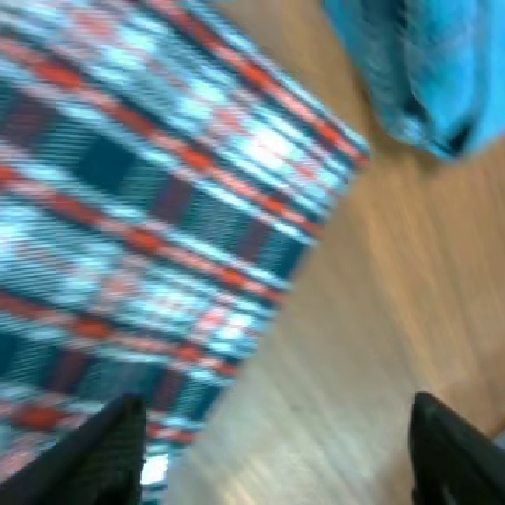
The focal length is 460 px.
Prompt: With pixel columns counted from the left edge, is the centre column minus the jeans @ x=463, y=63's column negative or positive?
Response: negative

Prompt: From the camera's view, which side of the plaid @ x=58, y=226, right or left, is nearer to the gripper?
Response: right

